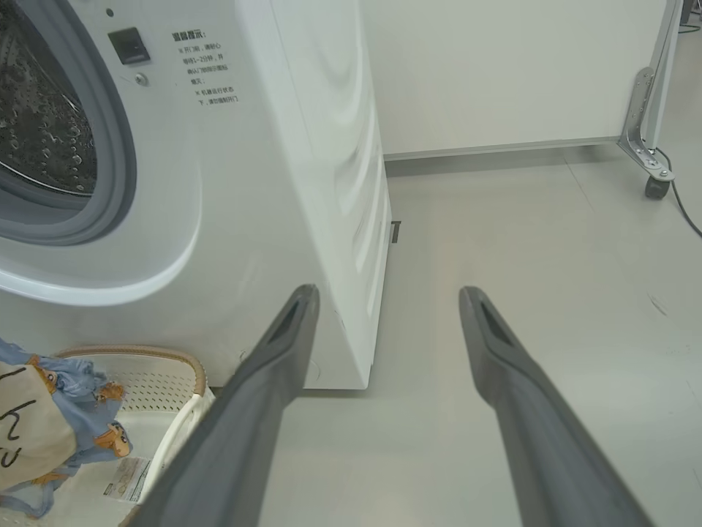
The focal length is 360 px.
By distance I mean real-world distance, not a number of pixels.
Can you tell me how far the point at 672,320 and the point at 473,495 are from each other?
0.427 m

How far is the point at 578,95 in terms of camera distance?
2.657 ft

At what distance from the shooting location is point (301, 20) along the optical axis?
30.7 centimetres

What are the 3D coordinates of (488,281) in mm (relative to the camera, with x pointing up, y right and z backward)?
(-34, 261, -669)

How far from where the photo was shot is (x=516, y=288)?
64.1cm

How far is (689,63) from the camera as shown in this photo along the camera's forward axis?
4.629ft

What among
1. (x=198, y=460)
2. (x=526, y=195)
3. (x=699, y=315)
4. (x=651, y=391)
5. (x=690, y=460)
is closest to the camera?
(x=198, y=460)

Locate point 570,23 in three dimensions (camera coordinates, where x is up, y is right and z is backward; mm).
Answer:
(492, 449, -730)

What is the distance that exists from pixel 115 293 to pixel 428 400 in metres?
0.429

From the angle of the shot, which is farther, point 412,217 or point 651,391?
point 412,217

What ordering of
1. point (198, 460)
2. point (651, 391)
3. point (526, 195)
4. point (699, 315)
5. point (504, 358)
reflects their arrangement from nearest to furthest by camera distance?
point (198, 460) → point (504, 358) → point (651, 391) → point (699, 315) → point (526, 195)

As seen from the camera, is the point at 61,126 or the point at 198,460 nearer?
the point at 198,460

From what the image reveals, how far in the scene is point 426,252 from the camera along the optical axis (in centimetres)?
77.9

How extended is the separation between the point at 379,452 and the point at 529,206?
0.661 m

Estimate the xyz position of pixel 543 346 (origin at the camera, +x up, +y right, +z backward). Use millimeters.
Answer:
(-129, 300, -534)

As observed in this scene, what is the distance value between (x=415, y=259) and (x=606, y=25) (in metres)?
0.619

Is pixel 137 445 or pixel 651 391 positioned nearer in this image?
pixel 651 391

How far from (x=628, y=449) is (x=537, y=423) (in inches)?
19.20

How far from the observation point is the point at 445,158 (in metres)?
1.125

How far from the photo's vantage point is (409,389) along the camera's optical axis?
0.525 m

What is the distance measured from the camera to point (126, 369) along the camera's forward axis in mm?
511

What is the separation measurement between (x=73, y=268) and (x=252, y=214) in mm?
267

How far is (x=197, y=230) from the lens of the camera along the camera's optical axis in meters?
0.341
